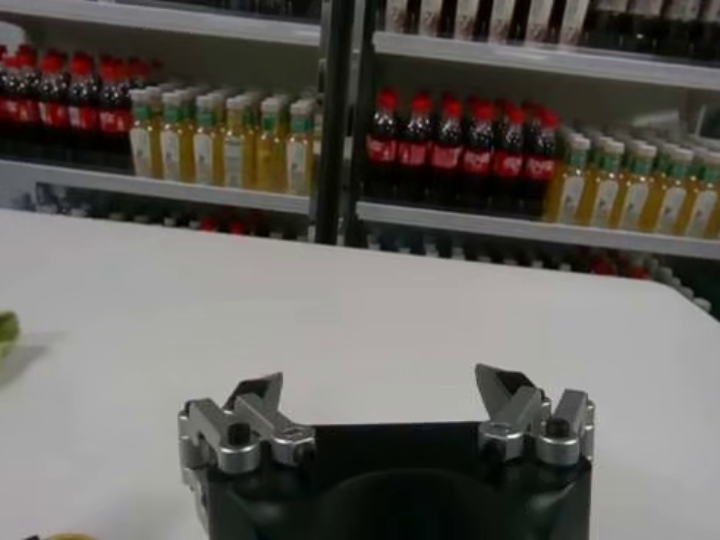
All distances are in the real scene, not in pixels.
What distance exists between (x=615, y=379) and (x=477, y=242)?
91.1 centimetres

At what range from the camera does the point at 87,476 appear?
275 millimetres

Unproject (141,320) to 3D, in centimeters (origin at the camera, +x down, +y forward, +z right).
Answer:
(4.4, 42.9, -19.2)

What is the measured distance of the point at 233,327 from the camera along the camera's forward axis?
43.3 cm

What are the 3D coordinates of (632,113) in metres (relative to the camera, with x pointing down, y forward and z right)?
(-0.420, 1.291, 0.735)

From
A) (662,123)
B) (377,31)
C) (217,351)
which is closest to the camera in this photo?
(217,351)

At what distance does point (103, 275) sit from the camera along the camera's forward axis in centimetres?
49.7

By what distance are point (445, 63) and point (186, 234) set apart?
35.32 inches

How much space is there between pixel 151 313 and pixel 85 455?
17.1 centimetres

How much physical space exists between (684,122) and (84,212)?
1.612 m

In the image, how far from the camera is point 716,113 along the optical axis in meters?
1.238

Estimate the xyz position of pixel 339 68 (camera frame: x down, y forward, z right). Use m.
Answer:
(-0.393, 0.952, -0.040)

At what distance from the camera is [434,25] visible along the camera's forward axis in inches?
39.75

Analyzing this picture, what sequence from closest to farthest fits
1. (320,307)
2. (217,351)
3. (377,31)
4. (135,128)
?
(217,351) → (320,307) → (377,31) → (135,128)

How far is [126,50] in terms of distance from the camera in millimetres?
1344

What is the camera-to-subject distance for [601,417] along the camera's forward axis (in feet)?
1.207

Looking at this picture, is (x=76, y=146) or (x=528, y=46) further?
(x=76, y=146)

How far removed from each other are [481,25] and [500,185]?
33.6cm

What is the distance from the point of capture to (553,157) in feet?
3.461

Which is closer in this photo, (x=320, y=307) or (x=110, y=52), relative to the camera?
(x=320, y=307)

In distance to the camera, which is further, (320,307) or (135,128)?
(135,128)

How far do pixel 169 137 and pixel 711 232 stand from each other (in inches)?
48.94

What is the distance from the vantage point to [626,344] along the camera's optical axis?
1.565 ft
